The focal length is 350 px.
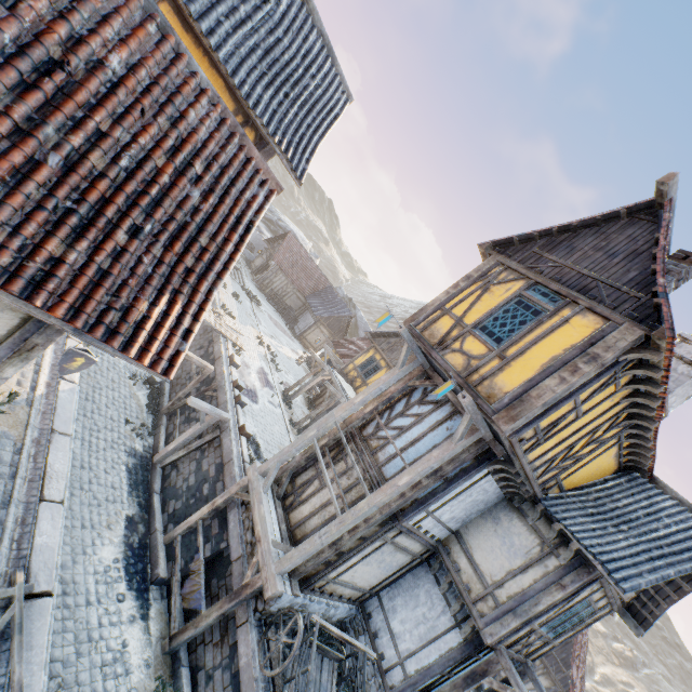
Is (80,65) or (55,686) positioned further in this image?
(55,686)

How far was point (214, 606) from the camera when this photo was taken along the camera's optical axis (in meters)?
8.22

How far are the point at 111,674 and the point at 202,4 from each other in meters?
13.5

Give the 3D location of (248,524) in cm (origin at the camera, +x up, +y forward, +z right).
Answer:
(-492, 951, -269)

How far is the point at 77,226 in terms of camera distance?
396cm

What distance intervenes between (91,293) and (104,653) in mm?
8081

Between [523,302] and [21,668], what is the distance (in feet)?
32.9

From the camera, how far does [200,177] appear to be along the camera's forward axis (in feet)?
16.7

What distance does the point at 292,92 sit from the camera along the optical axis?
8.97 meters

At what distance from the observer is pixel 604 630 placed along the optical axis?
54.9 meters

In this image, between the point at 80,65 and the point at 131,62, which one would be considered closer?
the point at 80,65

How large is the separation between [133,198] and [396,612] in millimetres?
11494

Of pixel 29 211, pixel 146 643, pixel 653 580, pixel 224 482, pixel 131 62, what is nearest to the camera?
pixel 29 211

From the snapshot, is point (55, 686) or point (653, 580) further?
point (653, 580)

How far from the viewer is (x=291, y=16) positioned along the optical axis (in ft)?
28.2

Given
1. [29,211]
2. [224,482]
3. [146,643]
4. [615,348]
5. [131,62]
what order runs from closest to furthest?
[29,211], [131,62], [615,348], [146,643], [224,482]

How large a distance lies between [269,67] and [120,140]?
5934 millimetres

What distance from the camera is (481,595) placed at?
8.40m

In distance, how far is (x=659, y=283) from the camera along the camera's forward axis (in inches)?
250

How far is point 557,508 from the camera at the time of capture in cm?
849

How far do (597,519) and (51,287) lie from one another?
37.9 feet

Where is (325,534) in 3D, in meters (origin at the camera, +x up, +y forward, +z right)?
(-4.30, 7.88, -0.46)

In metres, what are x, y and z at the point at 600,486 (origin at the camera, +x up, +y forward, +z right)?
(-3.79, 9.37, 6.89)
